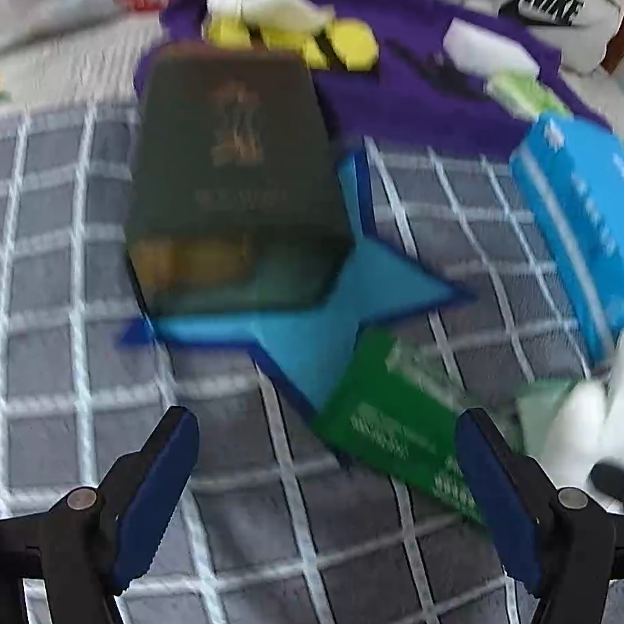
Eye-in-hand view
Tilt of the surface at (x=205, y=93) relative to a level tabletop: 1°
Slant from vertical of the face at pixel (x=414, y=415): 87°
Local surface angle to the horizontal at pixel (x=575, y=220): 86°
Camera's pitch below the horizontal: 63°
